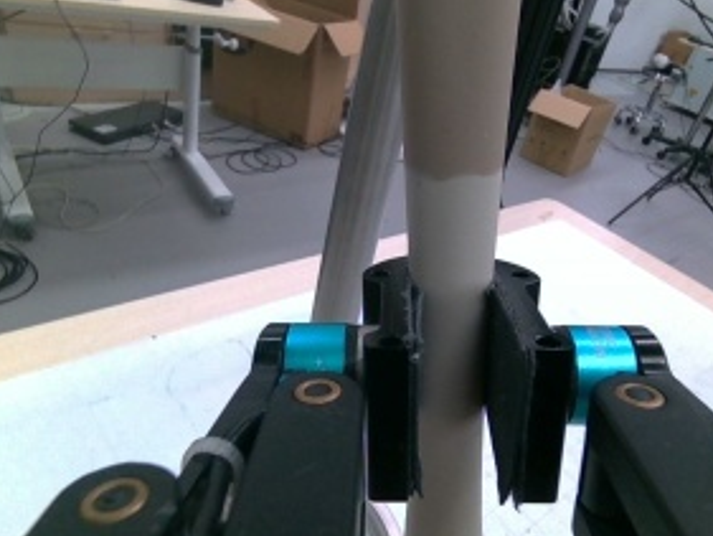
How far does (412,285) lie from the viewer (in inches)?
3.67

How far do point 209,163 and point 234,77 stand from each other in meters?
0.54

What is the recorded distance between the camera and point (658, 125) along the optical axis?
399.8 centimetres

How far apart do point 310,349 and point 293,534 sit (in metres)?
0.04

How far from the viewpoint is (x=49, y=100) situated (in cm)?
232.6

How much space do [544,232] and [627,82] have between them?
485.2cm

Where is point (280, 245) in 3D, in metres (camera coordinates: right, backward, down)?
(-0.245, -1.819, -0.074)

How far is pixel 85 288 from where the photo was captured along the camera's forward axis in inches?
57.62

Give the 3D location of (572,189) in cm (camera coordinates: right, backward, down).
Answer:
(114.0, -283.5, -41.5)

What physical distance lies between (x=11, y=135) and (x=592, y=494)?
244.5 centimetres

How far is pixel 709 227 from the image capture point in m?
2.81

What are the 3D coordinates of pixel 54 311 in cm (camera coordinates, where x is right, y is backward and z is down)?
(-73.0, -137.4, 10.5)

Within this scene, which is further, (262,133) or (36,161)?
(262,133)

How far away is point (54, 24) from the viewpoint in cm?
174.8

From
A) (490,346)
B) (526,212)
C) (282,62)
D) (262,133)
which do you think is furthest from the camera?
(262,133)

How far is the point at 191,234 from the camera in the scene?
1.77 m

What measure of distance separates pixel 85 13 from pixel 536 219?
3.849 ft

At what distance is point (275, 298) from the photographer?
0.54m

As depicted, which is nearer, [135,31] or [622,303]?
[622,303]

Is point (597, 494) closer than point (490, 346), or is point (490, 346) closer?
point (597, 494)

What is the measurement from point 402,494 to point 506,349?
0.088 feet

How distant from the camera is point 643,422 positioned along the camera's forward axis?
6.2 cm

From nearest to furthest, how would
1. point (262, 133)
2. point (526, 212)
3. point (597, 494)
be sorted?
point (597, 494), point (526, 212), point (262, 133)
